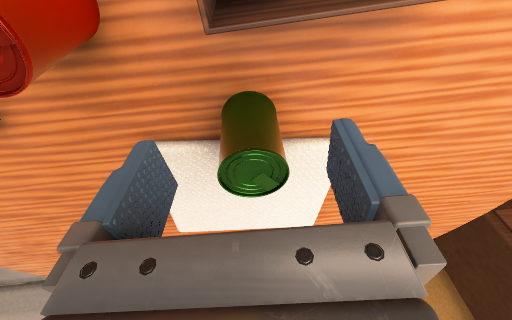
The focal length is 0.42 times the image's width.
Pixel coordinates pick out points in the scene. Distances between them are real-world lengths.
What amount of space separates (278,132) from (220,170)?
6.4 centimetres

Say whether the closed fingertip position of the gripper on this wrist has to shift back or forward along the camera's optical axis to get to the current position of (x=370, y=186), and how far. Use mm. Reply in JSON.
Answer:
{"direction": "back", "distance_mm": 50}

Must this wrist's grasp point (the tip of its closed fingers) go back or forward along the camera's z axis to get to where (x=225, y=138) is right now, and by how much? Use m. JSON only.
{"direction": "forward", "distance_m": 0.066}

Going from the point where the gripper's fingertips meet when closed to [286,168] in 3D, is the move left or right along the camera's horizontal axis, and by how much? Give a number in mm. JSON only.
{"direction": "right", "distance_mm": 32}

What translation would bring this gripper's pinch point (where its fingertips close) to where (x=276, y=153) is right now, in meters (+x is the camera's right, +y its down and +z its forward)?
(0.022, -0.003, 0.045)

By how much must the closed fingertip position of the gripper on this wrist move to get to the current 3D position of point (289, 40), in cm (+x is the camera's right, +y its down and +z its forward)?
(3.6, -10.4, 6.9)

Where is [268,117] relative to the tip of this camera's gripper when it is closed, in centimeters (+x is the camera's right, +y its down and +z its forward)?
(1.8, -3.7, 7.9)

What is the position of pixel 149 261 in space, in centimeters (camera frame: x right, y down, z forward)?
(-3.0, 2.9, 6.4)

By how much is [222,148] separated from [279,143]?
0.049 meters

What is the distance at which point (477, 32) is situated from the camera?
20.6 cm

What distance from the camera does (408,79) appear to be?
0.236 meters

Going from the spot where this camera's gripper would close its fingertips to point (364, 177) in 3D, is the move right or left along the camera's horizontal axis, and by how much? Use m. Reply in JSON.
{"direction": "right", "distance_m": 0.047}

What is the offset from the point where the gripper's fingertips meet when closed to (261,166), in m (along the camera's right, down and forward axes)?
(0.011, 0.008, 0.058)

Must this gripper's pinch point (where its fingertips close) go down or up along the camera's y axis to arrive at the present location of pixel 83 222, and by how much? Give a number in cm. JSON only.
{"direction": "down", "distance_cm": 2.6}

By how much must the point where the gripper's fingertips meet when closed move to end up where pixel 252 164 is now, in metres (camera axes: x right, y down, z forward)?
(0.003, 0.006, 0.056)

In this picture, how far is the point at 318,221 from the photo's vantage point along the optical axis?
443 millimetres

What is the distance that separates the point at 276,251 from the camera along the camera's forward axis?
6.1 cm

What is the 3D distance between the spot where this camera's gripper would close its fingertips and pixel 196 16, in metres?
0.132

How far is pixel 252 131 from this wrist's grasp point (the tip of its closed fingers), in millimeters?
60

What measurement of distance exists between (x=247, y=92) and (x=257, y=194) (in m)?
0.103
